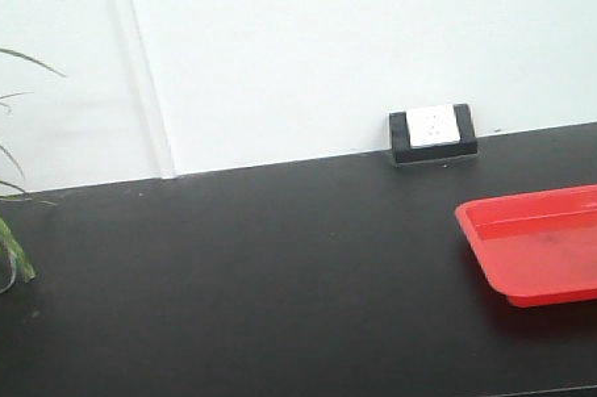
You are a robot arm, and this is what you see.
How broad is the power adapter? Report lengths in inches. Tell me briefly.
The real width of the power adapter is roughly 5.7 inches.
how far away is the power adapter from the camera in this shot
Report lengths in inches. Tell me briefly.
In camera coordinates, the power adapter has a depth of 45.7 inches.
